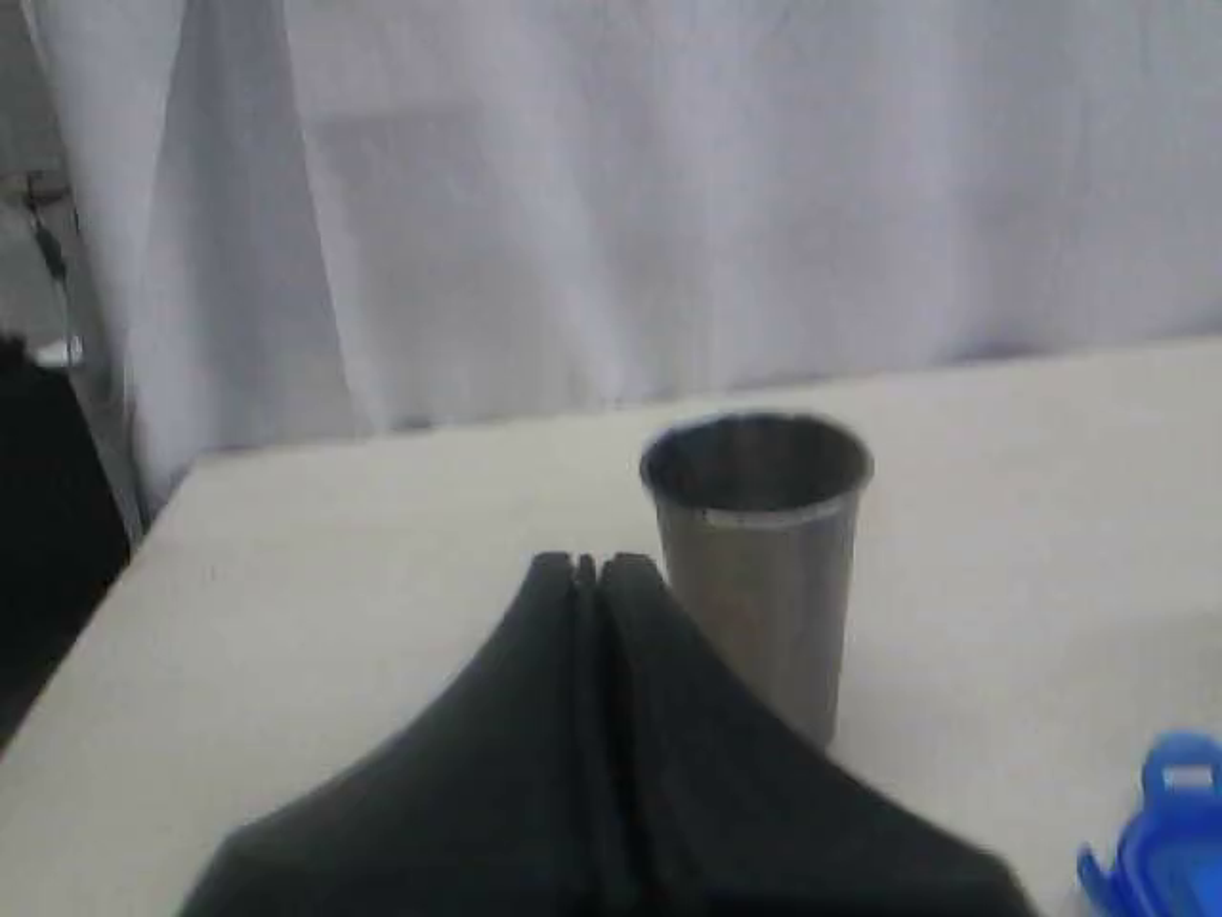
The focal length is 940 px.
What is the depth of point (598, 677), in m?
0.10
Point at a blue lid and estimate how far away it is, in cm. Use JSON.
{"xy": [1159, 843], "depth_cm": 32.7}
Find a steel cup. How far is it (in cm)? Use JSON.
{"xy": [764, 545], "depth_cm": 33.5}
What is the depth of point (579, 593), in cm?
10.2
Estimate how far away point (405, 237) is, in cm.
65.0
